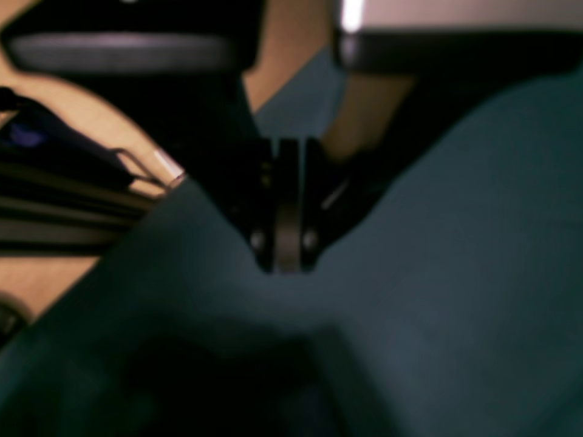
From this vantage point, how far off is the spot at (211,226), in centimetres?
15.7 cm.
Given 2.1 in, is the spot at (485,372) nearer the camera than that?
No.
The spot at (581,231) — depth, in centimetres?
13.5 cm.
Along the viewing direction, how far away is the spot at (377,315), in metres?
0.141 m.
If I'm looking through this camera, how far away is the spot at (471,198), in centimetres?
14.3 cm.
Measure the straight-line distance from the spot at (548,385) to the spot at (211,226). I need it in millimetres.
158 mm.
